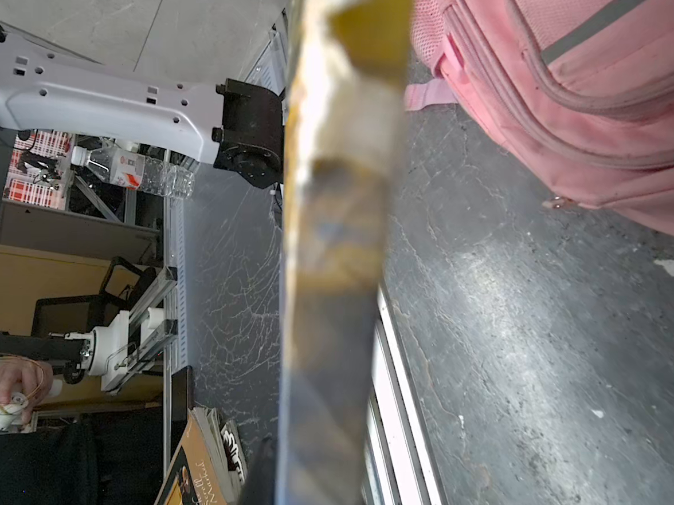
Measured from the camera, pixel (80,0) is 528 mm away.
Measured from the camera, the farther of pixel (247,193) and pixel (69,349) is pixel (69,349).
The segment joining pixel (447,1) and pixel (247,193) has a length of 410 mm.
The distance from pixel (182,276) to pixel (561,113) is 726 mm.
